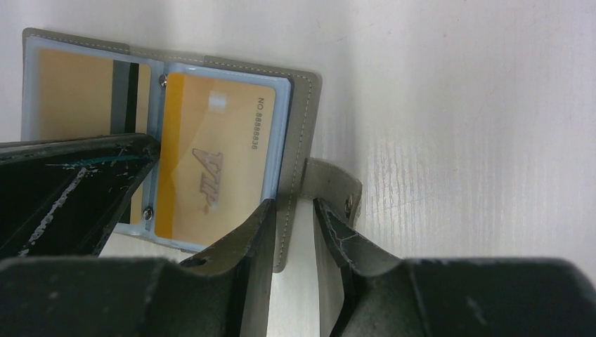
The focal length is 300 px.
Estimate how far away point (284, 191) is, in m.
0.152
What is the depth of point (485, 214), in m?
0.145
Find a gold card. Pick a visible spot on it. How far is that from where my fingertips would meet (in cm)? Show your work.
Where the fingertips would meet: at (293, 203), depth ≈ 15.0 cm
Gold card: at (218, 110), depth ≈ 14.5 cm
Ahead = object depth − fingertip depth = 14.5 − 15.0 = -0.5 cm
Right of the fingertips ≈ -3.6 cm
Down from the fingertips ≈ -4.5 cm
Total distance = √(ahead² + right² + down²) = √((-0.5)² + (-3.6)² + (-4.5)²) = 5.8 cm
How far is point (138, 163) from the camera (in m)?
0.143
